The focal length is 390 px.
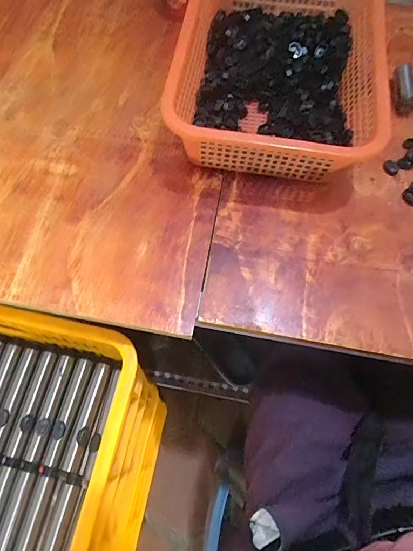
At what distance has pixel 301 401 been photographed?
53.8cm

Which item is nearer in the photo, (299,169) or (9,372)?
(299,169)

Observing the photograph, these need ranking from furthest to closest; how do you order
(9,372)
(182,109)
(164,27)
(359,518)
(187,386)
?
(187,386)
(164,27)
(9,372)
(182,109)
(359,518)

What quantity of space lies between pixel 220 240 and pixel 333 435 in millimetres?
284

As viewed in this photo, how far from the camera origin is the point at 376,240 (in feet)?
1.562

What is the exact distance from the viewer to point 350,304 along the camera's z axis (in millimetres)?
440

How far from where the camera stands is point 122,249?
45.4cm

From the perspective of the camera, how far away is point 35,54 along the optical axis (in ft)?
1.881

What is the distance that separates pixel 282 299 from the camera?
0.443 metres

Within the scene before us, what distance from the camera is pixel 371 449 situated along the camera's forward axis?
0.486 m

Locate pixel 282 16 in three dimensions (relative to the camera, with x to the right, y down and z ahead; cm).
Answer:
(11.2, -38.6, 58.0)

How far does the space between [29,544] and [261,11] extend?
79.2 cm

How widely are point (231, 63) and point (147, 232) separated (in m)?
0.278

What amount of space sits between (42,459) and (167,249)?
0.316 m

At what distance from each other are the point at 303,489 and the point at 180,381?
20.20 inches

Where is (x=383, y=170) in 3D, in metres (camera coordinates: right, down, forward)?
(0.227, -0.135, 0.510)

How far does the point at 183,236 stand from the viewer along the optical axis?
46.9cm

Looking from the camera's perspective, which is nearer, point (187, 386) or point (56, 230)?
point (56, 230)

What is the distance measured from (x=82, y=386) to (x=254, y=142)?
1.262 feet

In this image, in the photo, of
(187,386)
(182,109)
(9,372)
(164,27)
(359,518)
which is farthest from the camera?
(187,386)

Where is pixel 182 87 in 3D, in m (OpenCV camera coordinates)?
(-0.029, -0.227, 0.463)

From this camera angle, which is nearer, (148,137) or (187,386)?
(148,137)

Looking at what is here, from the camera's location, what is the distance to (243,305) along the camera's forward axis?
0.438 m
